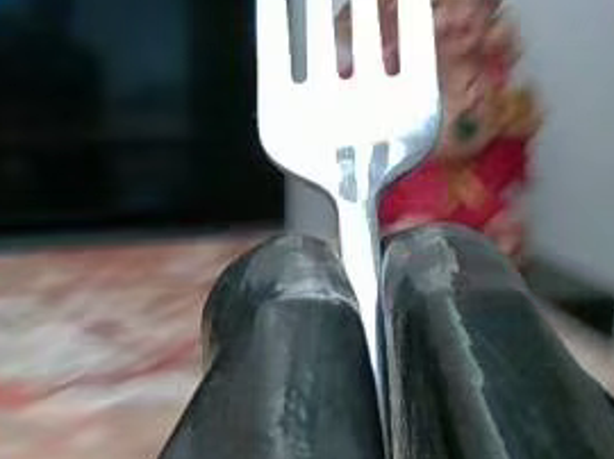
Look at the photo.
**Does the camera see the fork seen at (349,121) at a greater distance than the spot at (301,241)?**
Yes

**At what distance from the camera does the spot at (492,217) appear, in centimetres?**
About 134.2 cm

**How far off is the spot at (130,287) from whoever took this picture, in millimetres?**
About 776 mm

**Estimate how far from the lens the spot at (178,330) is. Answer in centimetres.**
About 65.2 cm

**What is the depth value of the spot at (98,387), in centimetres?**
About 54.7 cm

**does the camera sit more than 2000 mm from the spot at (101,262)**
No

